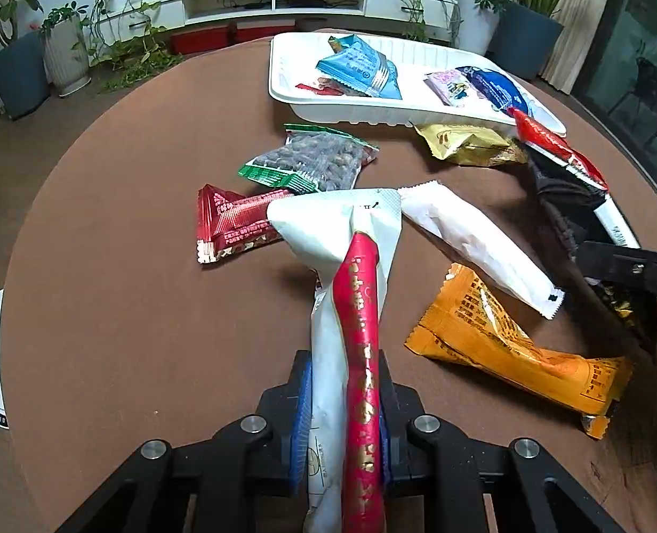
> Distance, the white packet located at (477,244) to the green-edged nut packet located at (312,159)?
A. 4.2 in
B. 2.0 in
A
> How much is the distance from the round brown table located at (136,281) to the orange packet located at (509,346)?
A. 17.3 in
B. 7.3 in
C. 11.2 in
B
> How far do you reckon the gold packet located at (461,143) is from the dark red packet located at (237,218)?
A. 10.5 in
B. 6.5 in
C. 16.8 in
B
> In this picture, how far from the camera is the white packet located at (477,244)?
A. 6.6 in
B. 14.0 in
C. 3.1 in
D. 1.5 in
A
> At what distance from the camera does the orange packet located at (509,346) appear?
A. 4.7 in
B. 0.9 in
C. 2.7 in
D. 1.5 in
A
> Is the gap between the camera and the dark red packet located at (237,218) smaller than 4 in?
A. No
B. Yes
A
